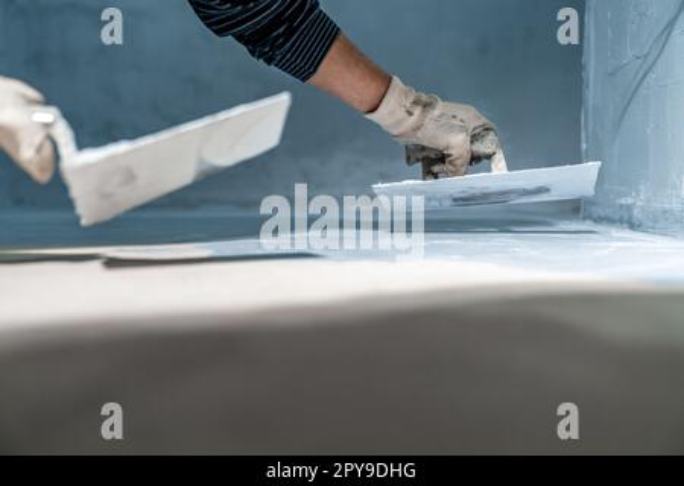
From the image, the width of the work glove at 438,132 is estimated at 0.3 feet.
The camera's distance to the work glove at 438,132 comes out to 4.7 feet.
Between the metal trowel at 161,157 and the trowel blade at 500,187, the one more in the foreground is the metal trowel.
